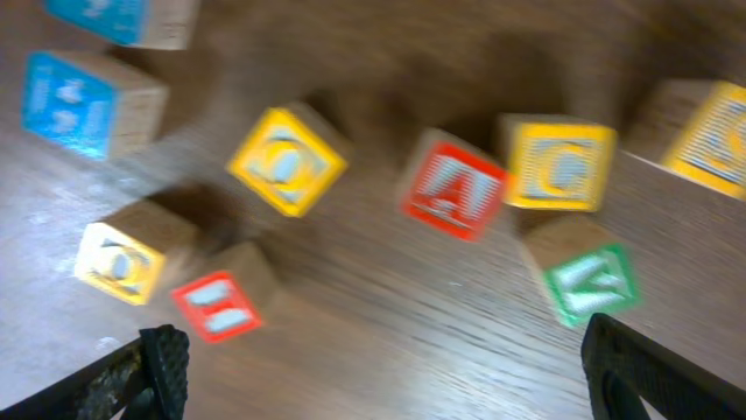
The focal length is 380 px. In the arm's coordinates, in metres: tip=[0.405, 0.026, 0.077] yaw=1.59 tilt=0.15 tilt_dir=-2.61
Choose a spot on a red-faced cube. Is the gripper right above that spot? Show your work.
Red-faced cube: at (455, 181)
Going straight down, the gripper lands at: (385, 224)
Error right in the picture ~ 0.026 m
Error up in the picture ~ 0.029 m
Picture right, in the arm's axes = (cos(yaw), sin(yaw)) = (cos(1.59), sin(1.59)) = (-0.019, 1.000)
Picture up, in the arm's axes = (-sin(yaw), cos(yaw)) = (-1.000, -0.019)
Move = error right * picture right + error up * picture up = 0.026 * (-0.019, 1.000) + 0.029 * (-1.000, -0.019) = (-0.029, 0.025) m
Target = tip + move = (0.405, 0.026) + (-0.029, 0.025) = (0.376, 0.051) m
Length of the move = sqrt((-0.029)**2 + 0.025**2) = 0.038 m
Lined up (within 0.02 m)? 0.038 >= 0.02, so no
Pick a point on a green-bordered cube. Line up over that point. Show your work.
Green-bordered cube: at (576, 254)
Going straight down, the gripper lands at: (385, 224)
Error right in the picture ~ 0.074 m
Error up in the picture ~ 0.001 m
Picture right, in the arm's axes = (cos(yaw), sin(yaw)) = (cos(1.59), sin(1.59)) = (-0.019, 1.000)
Picture up, in the arm's axes = (-sin(yaw), cos(yaw)) = (-1.000, -0.019)
Move = error right * picture right + error up * picture up = 0.074 * (-0.019, 1.000) + 0.001 * (-1.000, -0.019) = (-0.002, 0.074) m
Target = tip + move = (0.405, 0.026) + (-0.002, 0.074) = (0.403, 0.100) m
Length of the move = sqrt((-0.002)**2 + 0.074**2) = 0.074 m
Lined up to begin with (within 0.02 m)? 0.074 >= 0.02, so no
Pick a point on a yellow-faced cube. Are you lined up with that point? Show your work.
Yellow-faced cube: at (135, 244)
Going straight down, the gripper lands at: (385, 224)
Error right in the picture ~ -0.100 m
Error up in the picture ~ -0.001 m
Picture right, in the arm's axes = (cos(yaw), sin(yaw)) = (cos(1.59), sin(1.59)) = (-0.019, 1.000)
Picture up, in the arm's axes = (-sin(yaw), cos(yaw)) = (-1.000, -0.019)
Move = error right * picture right + error up * picture up = -0.100 * (-0.019, 1.000) + (-0.001) * (-1.000, -0.019) = (0.003, -0.100) m
Target = tip + move = (0.405, 0.026) + (0.003, -0.100) = (0.408, -0.074) m
Length of the move = sqrt(0.003**2 + (-0.100)**2) = 0.100 m
Lined up (within 0.02 m)? 0.100 >= 0.02, so no
